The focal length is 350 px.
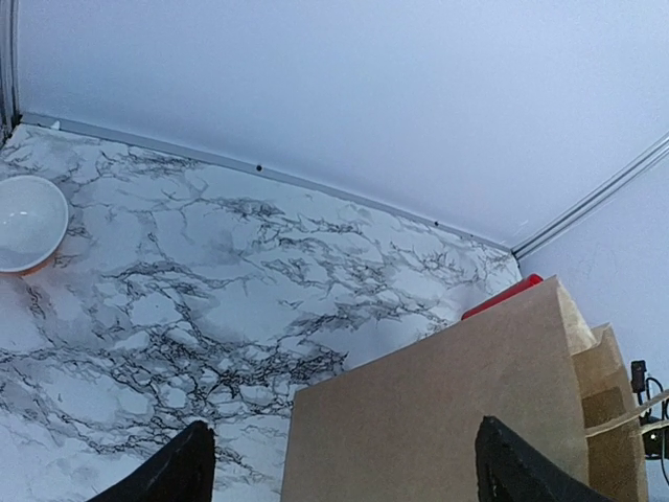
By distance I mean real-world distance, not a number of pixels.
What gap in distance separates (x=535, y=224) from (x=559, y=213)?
75mm

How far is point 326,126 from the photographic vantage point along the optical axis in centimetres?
51.8

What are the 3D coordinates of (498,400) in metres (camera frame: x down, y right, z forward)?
(0.077, 0.085, 0.168)

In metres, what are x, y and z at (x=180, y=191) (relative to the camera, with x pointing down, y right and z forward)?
(-0.090, -0.218, 0.441)

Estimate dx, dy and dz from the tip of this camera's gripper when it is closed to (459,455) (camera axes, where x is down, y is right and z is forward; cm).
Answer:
(5.8, 6.6, 7.7)

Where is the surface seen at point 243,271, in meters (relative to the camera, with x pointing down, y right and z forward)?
(0.017, -0.124, 0.435)

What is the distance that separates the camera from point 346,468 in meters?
0.25

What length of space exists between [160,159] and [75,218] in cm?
15.6

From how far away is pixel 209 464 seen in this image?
0.290 feet

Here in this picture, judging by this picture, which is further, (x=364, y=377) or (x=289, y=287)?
(x=289, y=287)

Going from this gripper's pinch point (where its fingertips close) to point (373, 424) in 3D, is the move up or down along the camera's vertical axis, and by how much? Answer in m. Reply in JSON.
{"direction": "down", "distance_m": 0.074}

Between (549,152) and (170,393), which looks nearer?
(170,393)

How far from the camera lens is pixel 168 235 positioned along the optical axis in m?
0.40

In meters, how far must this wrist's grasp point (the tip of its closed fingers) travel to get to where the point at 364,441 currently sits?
0.18

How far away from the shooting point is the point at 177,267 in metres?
0.39

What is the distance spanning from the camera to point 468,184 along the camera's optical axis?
0.68 m

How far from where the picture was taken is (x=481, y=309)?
1.957 feet

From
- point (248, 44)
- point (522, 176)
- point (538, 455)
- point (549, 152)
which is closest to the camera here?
point (538, 455)

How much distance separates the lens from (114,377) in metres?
0.29

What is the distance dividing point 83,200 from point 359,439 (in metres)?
0.41

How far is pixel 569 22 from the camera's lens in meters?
0.37

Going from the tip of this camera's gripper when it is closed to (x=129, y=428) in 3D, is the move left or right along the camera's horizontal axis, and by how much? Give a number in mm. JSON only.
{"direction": "left", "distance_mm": 205}

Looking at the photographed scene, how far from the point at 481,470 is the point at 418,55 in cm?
49.0

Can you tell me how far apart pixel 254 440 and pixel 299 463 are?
0.06 metres

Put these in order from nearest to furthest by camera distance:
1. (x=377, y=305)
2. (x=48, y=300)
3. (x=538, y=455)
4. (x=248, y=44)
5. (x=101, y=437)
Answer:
(x=538, y=455)
(x=101, y=437)
(x=48, y=300)
(x=248, y=44)
(x=377, y=305)

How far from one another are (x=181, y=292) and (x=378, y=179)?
1.334ft

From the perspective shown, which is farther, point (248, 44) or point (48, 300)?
point (248, 44)
